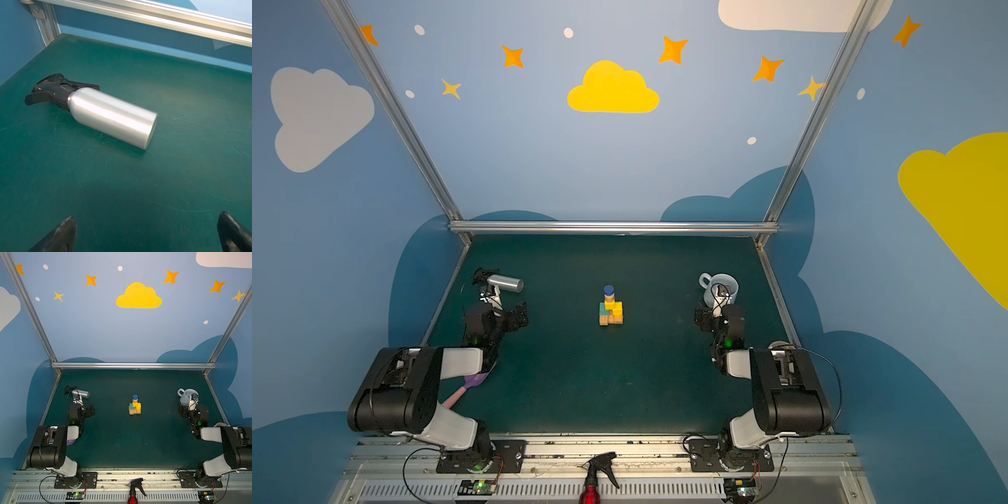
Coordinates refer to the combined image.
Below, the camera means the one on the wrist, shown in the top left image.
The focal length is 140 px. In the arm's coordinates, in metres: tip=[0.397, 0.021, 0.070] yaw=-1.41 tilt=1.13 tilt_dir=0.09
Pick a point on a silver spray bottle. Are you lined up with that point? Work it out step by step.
Silver spray bottle: at (110, 117)
Where the gripper would land if lowered straight down: (136, 232)
Error right in the picture ≈ -0.036 m
Error up in the picture ≈ 0.098 m
Picture right, in the arm's axes = (cos(yaw), sin(yaw)) = (cos(-1.41), sin(-1.41)) = (0.160, -0.987)
Picture up, in the arm's axes = (-sin(yaw), cos(yaw)) = (0.987, 0.160)
Move = error right × picture right + error up × picture up = -0.036 × (0.160, -0.987) + 0.098 × (0.987, 0.160) = (0.091, 0.051) m
New position = tip + move = (0.397, 0.021) + (0.091, 0.051) = (0.488, 0.072) m
Distance to move = √(0.091² + 0.051²) = 0.104 m
Lined up (within 0.02 m)? 0.104 ≥ 0.02, so no
